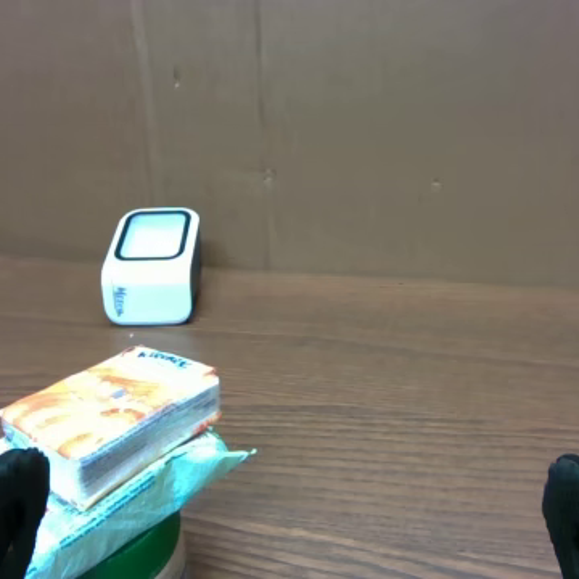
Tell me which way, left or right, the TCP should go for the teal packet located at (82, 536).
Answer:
left
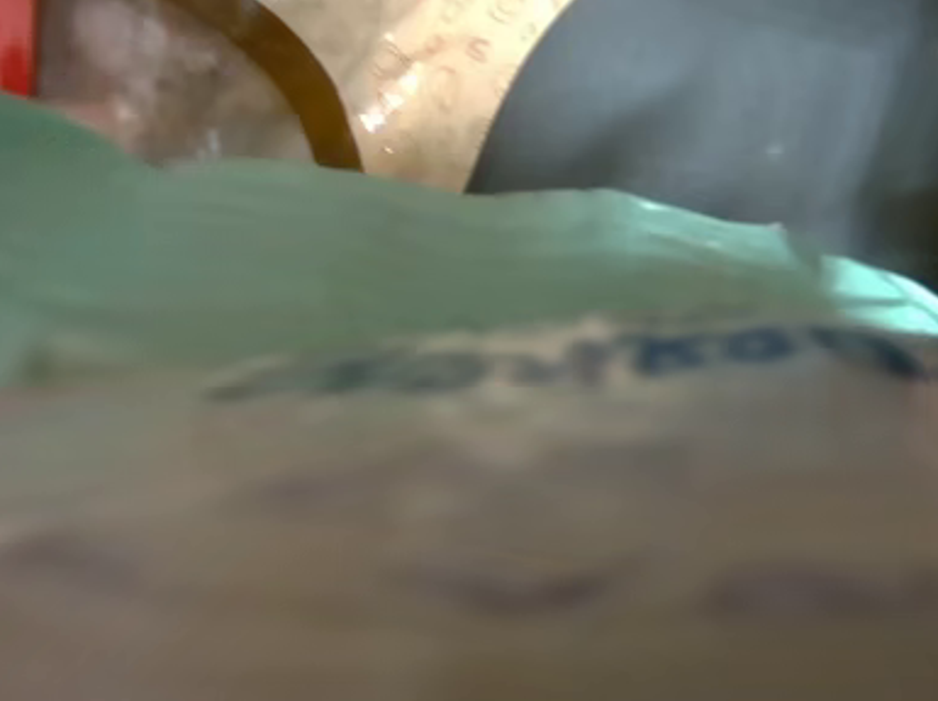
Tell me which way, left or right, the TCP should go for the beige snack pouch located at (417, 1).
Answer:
left
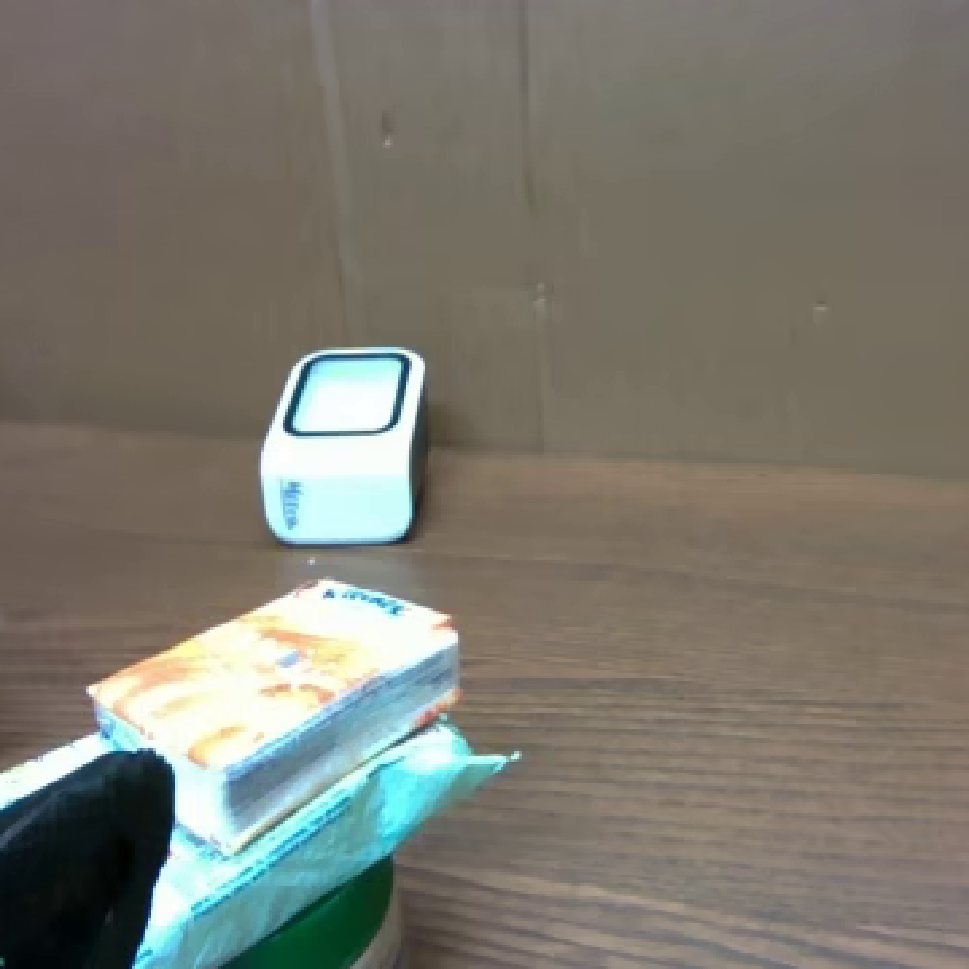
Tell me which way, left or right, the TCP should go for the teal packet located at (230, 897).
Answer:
left
